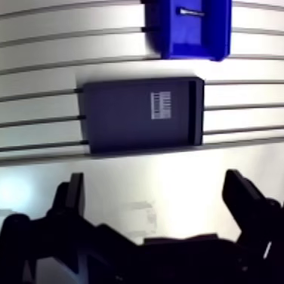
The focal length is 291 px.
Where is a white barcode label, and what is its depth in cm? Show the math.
Pixel: (161, 104)
Opposite edges: (151, 105), (171, 105)
Size in pixels = 171 - 151 = 20 px
Real size ≈ 3.6 cm
Distance from the camera = focal length · real size / size in pixels = 291 · 3.6 / 20 = 52.4 cm
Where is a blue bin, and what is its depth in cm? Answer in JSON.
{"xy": [194, 50], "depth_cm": 45.9}
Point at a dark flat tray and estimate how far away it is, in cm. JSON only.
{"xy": [118, 117], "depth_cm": 52.1}
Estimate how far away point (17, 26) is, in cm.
45.7
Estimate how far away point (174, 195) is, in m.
0.585
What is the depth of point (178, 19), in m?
0.456
